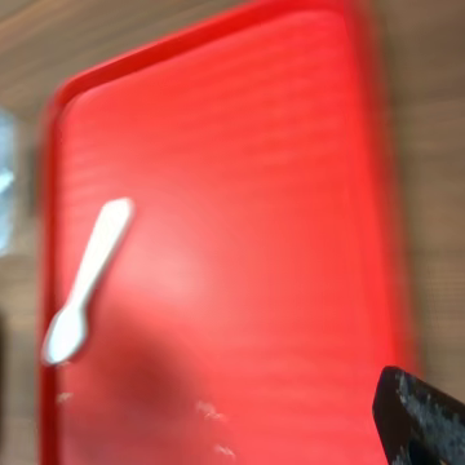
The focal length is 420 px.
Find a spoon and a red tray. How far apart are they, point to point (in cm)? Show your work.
Spoon: at (65, 340), depth ≈ 38.2 cm
Red tray: at (213, 128), depth ≈ 34.2 cm
Gap across the image ≈ 22.6 cm
Depth gap = 38.2 - 34.2 = 4.0 cm
Total distance = √(gap across the image² + depth gap²) = √(22.6² + 4.0²) = 23.0 cm
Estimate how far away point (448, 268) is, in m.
0.251
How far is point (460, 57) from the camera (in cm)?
26.4
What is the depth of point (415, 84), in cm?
27.5
